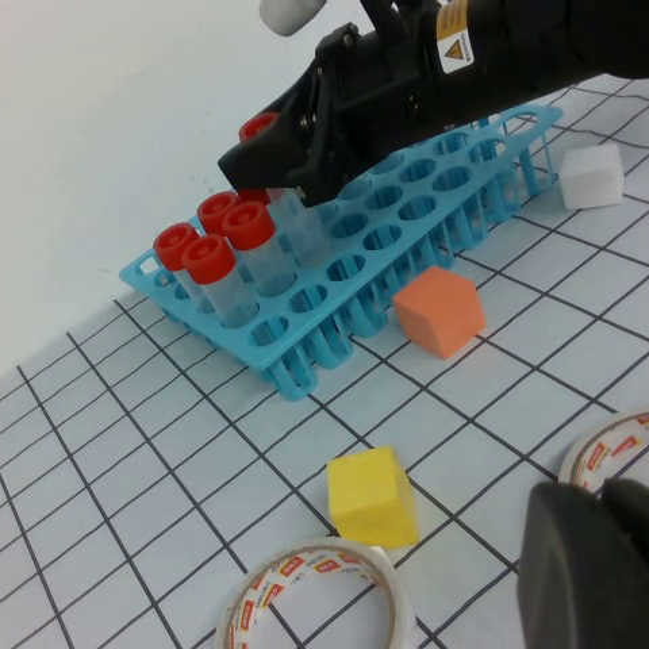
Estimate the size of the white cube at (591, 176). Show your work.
True size ≈ 4.0 cm
Edges: (587, 147), (596, 206)
Size in pixels = √((596 - 587)² + (206 - 147)²) = 60 px
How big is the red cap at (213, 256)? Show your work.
True size ≈ 2.9 cm
Edges: (187, 270), (230, 248)
Size in pixels = √((230 - 187)² + (270 - 248)²) = 48 px
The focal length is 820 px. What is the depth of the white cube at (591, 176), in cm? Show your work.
Depth = focal length × true size / size in pixels = 820 × 4.0 / 60 = 54.7 cm
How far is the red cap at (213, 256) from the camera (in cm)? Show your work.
Depth = focal length × true size / size in pixels = 820 × 2.9 / 48 = 49.5 cm
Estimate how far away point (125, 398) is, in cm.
59.7
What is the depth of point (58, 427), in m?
0.603
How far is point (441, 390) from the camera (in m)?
0.473
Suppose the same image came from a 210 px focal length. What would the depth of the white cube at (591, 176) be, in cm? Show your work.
Depth = focal length × true size / size in pixels = 210 × 4.0 / 60 = 14.0 cm
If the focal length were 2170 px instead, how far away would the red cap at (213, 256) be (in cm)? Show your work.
Depth = focal length × true size / size in pixels = 2170 × 2.9 / 48 = 131.1 cm
